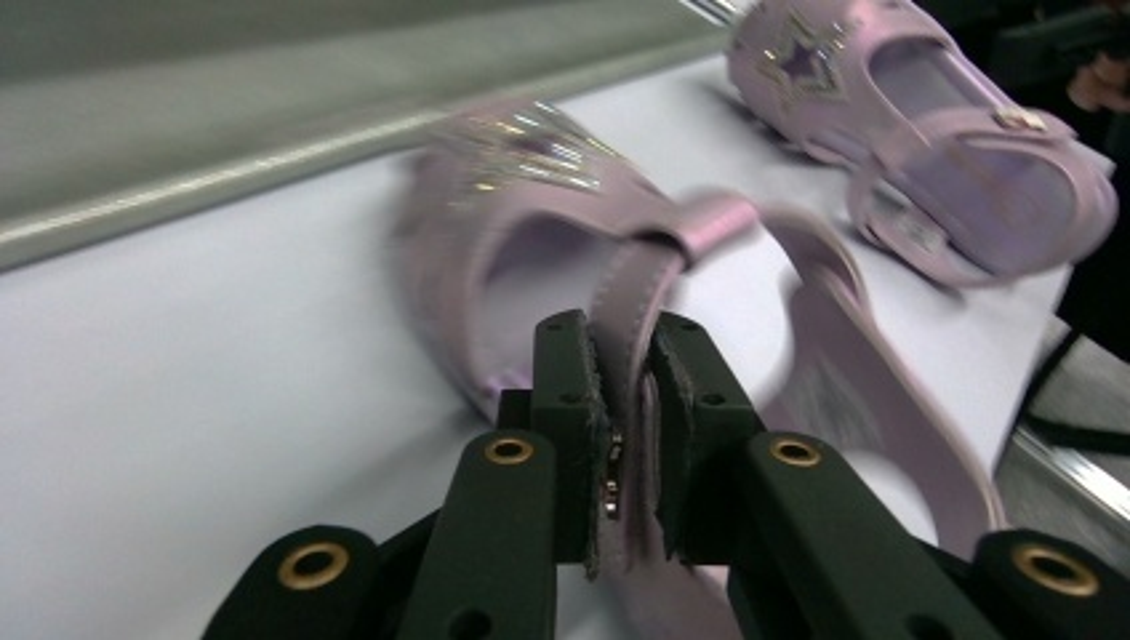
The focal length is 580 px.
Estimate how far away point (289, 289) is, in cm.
15.8
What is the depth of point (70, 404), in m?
0.125
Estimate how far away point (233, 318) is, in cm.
14.7
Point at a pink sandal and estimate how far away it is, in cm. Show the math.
Position in the image: (854, 73)
Edges: (853, 216), (973, 66)
Apparent size = √((973 − 853)² + (216 − 66)²) = 192 px
True size ≈ 7.9 cm
Depth = focal length × true size / apparent size = 580 × 7.9 / 192 = 23.9 cm
